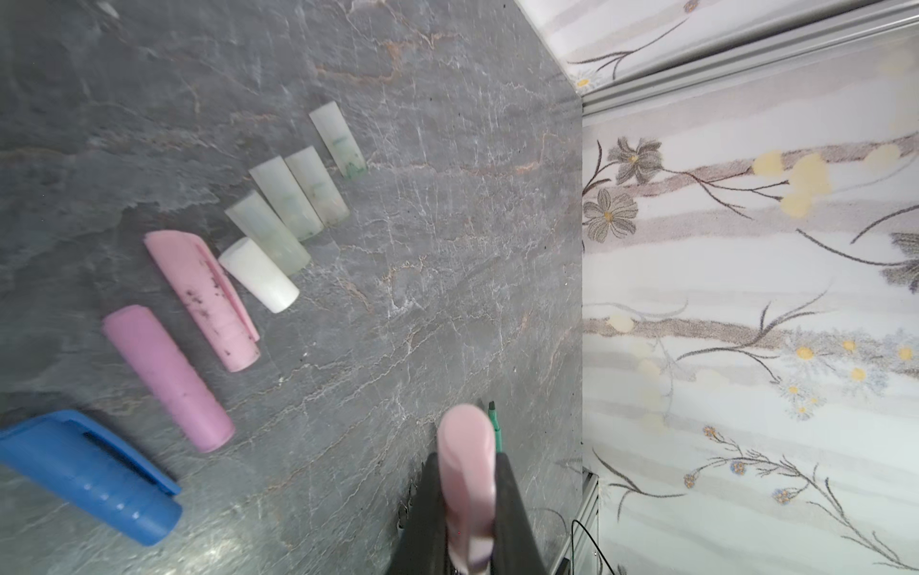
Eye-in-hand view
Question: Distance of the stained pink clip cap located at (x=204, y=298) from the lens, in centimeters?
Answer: 12.6 centimeters.

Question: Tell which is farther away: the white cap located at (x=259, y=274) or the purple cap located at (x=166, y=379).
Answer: The white cap.

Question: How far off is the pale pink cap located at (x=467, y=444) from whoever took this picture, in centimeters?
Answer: 6.6 centimeters.

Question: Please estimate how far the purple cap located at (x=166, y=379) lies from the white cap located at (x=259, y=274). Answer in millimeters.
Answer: 47 millimeters.

